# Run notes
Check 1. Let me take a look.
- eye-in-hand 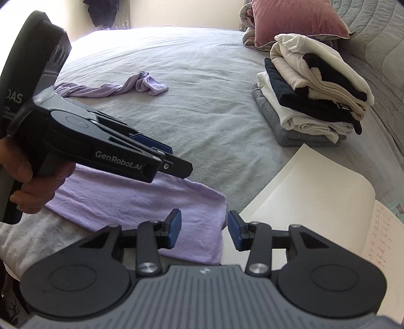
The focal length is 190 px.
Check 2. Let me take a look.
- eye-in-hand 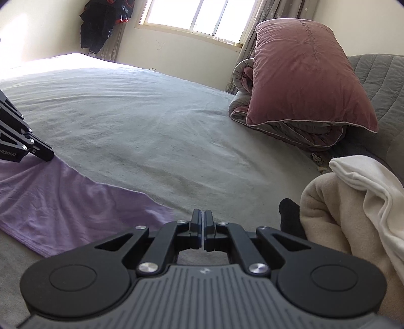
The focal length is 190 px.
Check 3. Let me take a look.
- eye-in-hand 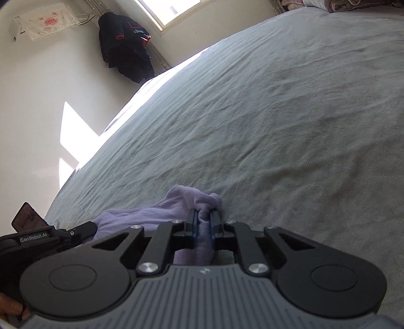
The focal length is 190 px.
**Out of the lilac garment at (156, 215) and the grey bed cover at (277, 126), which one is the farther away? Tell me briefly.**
That would be the grey bed cover.

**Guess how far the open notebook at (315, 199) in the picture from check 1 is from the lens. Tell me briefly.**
8.2 inches.

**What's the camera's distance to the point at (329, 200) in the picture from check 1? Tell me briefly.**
I'd say 8.0 inches.

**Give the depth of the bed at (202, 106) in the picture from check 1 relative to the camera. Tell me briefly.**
The camera is 14.3 inches from the bed at (202, 106) in the picture from check 1.

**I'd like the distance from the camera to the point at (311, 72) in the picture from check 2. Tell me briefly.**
Looks like 16.4 inches.

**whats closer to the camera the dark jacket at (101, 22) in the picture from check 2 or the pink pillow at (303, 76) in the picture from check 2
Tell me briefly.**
It's the pink pillow.

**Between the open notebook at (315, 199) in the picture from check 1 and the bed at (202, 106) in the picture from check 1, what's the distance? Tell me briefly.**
The distance is about 10.6 inches.

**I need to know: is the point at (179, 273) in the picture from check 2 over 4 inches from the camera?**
No

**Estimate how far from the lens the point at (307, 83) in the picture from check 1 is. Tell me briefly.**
It's roughly 8.6 inches from the lens.

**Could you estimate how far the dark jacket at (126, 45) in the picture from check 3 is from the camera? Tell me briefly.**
71.9 inches or so.

